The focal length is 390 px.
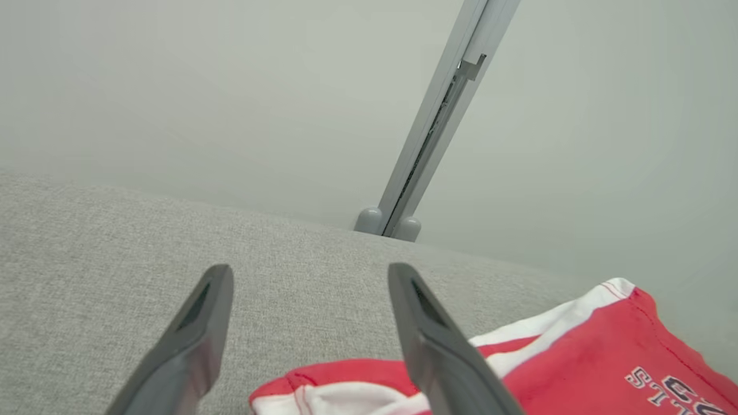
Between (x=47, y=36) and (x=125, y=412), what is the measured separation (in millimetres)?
599

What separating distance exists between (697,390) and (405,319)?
0.252 metres

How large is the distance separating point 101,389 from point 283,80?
0.483 meters

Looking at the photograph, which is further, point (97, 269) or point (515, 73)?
point (515, 73)

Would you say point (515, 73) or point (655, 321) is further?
point (515, 73)

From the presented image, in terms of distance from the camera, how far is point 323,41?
533 mm

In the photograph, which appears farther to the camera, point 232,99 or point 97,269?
point 232,99

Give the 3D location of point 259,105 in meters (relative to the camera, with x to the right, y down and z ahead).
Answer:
(-0.155, -0.144, 0.555)

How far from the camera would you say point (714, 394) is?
242 mm

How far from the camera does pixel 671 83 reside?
2.128 ft

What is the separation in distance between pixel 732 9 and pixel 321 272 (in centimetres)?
72.0

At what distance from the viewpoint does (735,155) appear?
29.01 inches

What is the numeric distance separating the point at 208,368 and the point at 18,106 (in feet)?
2.072

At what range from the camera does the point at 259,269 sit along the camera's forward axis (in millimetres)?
229

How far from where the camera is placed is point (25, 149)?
51.4 centimetres

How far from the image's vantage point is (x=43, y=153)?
1.714 ft

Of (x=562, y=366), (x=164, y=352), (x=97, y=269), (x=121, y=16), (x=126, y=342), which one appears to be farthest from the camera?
(x=121, y=16)

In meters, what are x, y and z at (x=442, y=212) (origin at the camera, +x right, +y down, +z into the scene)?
(0.124, 0.010, 0.700)

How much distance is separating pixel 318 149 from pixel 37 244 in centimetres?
44.5

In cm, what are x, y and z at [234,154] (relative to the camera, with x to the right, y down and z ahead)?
(-20.3, -8.1, 58.1)

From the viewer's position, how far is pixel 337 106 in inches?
22.80

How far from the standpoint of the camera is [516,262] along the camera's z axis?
2.563 feet

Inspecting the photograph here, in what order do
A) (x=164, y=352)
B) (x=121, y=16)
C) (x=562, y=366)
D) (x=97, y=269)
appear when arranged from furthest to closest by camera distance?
1. (x=121, y=16)
2. (x=562, y=366)
3. (x=97, y=269)
4. (x=164, y=352)
